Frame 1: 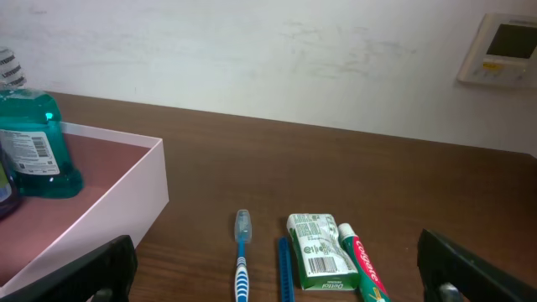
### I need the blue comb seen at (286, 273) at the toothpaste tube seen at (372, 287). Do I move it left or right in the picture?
right

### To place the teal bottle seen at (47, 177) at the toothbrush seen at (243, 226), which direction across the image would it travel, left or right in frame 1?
right

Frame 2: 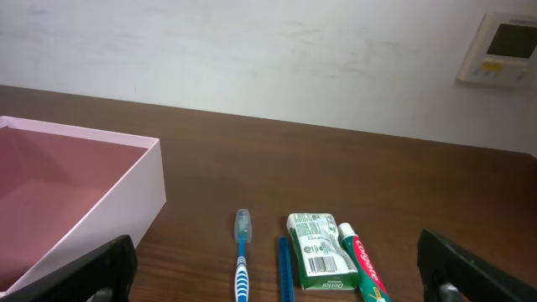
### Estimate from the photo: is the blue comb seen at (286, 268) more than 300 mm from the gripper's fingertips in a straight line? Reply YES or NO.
NO

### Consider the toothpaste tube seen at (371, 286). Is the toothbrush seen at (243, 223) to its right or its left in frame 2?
left

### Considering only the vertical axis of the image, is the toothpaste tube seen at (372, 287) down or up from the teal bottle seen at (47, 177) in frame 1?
down

